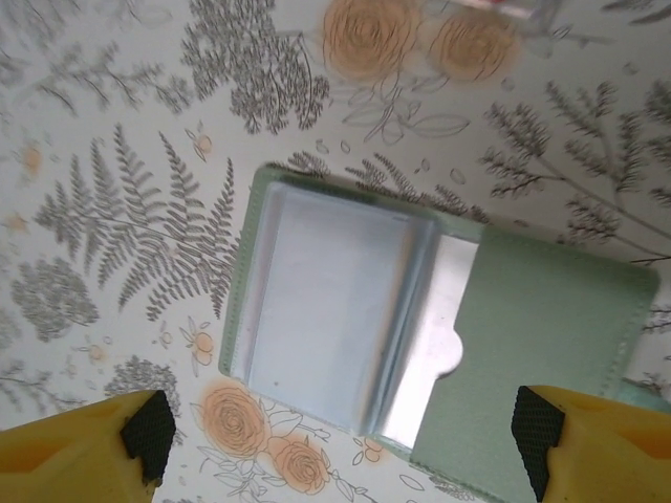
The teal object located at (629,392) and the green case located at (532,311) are 4 centimetres apart.
